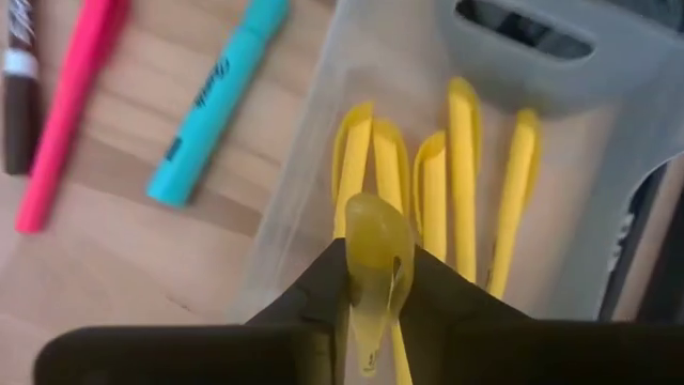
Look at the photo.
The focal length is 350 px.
Q1. Tell me the distance from the viewpoint to point (402, 72). Give it in m. Leave out the unit.
A1. 0.195

Q2. am i right that point (495, 154) is further from camera than point (168, 176)
True or false?
A2. True

Q3. From where this photo was taken, how far away is point (560, 29) (m)? Leave out the unit.
A3. 0.177

Q4. Distance of point (264, 93) from the lens (m)? Leave out the unit.
A4. 0.185

Q5. Kindly provide the distance between point (495, 154) and point (299, 293). Give it in m. Leave out the unit.
A5. 0.163

Q6. Does point (229, 96) lie beyond 0.35m of the camera? True or false?
A6. False

Q7. i need the depth for point (299, 293)
Give it in m. Leave out the unit.
A7. 0.069

